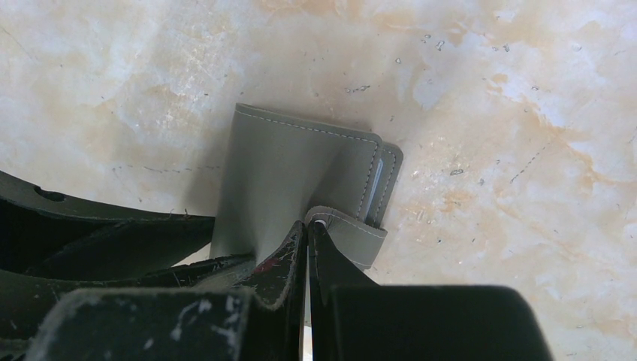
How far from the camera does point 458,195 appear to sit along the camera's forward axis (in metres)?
0.160

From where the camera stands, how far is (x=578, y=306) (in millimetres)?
167

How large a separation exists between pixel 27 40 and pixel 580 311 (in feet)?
1.043

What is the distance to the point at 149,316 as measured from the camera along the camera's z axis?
3.2 centimetres

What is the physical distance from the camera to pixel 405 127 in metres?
0.154

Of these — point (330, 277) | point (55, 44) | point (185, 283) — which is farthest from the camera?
point (55, 44)

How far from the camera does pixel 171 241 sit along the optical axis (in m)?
0.147

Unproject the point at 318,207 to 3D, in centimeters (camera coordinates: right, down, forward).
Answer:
(0.0, 1.2, 15.6)

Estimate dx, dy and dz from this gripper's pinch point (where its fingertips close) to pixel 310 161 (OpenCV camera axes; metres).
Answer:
(0.000, -0.030, 0.004)

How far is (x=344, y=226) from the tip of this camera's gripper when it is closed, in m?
0.018

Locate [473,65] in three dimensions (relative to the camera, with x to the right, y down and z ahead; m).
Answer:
(0.069, -0.052, 0.144)

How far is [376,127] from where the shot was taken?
156mm

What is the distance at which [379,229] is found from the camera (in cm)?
16.5

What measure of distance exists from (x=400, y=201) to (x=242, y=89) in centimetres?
9.6

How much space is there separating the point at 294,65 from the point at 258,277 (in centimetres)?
10.5

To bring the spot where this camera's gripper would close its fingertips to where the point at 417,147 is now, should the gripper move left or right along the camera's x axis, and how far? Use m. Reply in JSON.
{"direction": "right", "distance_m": 0.051}

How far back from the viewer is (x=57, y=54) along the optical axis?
0.164 meters

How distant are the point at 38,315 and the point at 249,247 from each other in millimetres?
102

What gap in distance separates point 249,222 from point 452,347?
0.143 metres

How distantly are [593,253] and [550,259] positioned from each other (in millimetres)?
20

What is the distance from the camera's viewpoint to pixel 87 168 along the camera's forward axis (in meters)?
0.179

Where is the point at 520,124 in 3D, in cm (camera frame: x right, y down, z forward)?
(9.3, -2.7, 14.8)

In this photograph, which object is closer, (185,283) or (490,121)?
(185,283)

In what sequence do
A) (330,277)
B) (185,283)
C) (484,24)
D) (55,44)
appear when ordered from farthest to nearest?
(55,44) → (484,24) → (185,283) → (330,277)

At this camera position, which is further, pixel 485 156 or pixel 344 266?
pixel 485 156

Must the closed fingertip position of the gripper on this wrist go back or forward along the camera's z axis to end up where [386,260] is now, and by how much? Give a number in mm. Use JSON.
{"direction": "forward", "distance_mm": 24}
